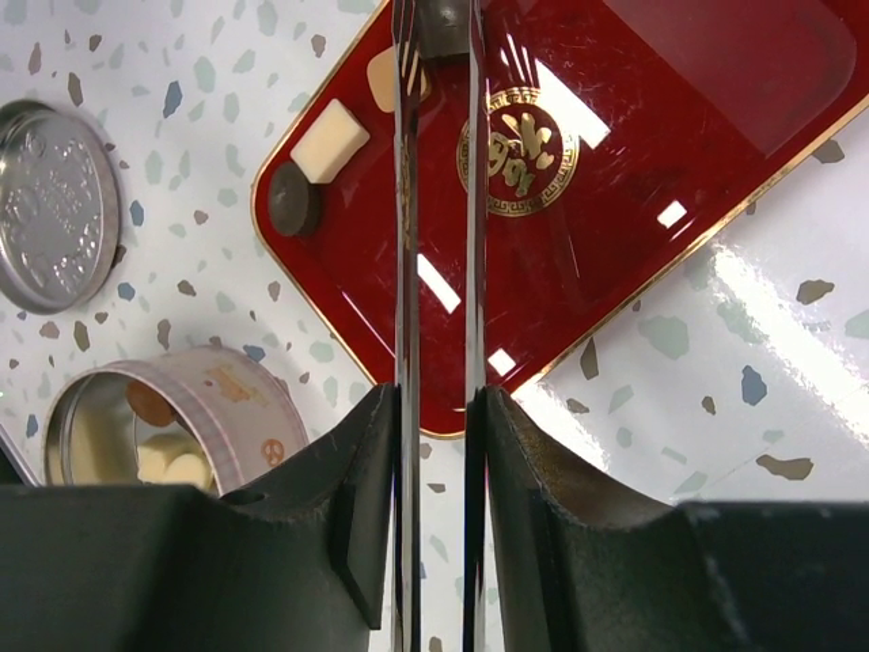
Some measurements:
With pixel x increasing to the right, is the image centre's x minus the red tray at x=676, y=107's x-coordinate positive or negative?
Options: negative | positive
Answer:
negative
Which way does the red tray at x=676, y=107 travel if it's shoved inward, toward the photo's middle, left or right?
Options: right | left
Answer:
left
